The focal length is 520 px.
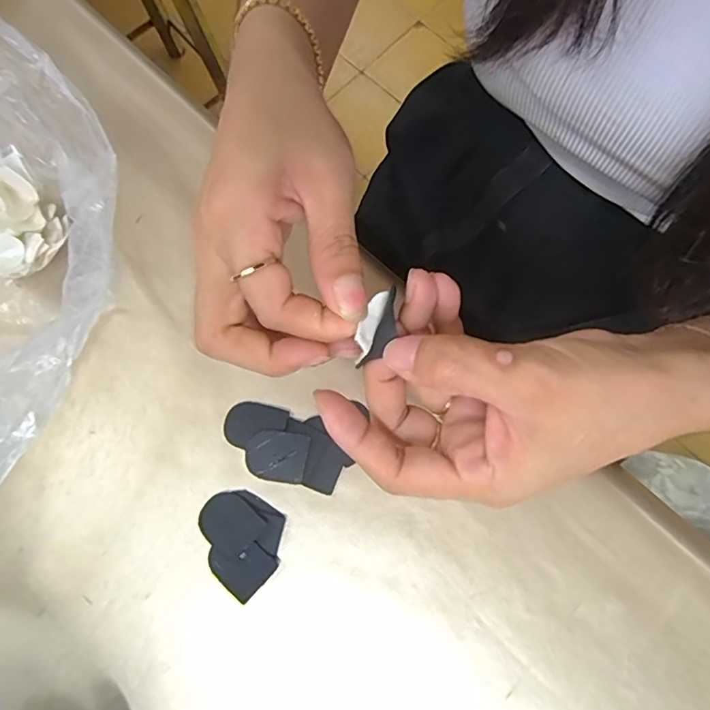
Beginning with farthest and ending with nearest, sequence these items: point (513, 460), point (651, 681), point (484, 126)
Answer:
point (484, 126) → point (651, 681) → point (513, 460)

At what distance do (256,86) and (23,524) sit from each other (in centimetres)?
25.7

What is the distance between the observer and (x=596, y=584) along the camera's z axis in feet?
0.904

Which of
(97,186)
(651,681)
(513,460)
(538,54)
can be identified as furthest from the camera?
(97,186)

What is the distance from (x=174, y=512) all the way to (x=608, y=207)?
1.080ft

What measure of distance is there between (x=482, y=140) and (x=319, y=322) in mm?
270

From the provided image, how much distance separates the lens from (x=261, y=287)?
0.192m

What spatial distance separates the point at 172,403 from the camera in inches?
11.78

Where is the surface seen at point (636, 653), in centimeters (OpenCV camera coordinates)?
(14.7, 15.5, 26.9)

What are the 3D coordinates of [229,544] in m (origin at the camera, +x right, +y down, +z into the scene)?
(-0.067, 0.100, 0.275)

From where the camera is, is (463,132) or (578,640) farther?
(463,132)

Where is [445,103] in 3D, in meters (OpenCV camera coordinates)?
(0.077, -0.213, 0.439)

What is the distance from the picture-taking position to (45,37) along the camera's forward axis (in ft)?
1.222

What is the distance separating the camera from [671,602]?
27.4 cm

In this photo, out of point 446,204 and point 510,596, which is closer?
point 510,596

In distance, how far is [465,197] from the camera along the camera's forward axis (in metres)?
0.394

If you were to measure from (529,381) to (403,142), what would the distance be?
34.5 cm

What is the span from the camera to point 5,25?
0.284 metres

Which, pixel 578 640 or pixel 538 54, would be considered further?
pixel 578 640

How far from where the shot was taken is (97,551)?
0.921ft

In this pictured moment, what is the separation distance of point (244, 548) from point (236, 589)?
0.071 ft

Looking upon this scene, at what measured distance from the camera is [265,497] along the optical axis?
11.26 inches

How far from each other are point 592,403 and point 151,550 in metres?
0.237
